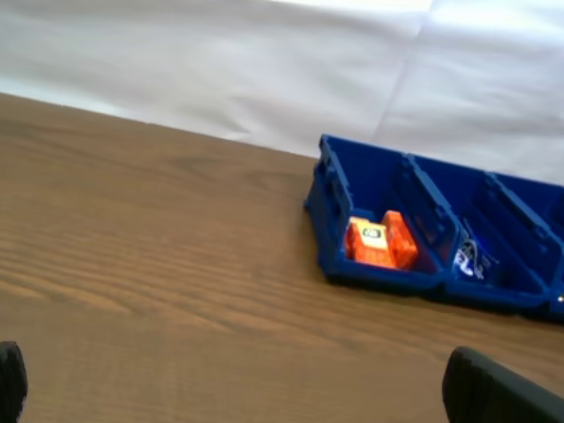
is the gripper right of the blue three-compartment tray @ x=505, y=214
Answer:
no
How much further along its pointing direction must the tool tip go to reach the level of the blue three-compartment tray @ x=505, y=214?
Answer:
0.34 m forward.
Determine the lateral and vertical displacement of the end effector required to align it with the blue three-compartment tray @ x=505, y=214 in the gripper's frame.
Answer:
0.26 m right and 0.12 m down.
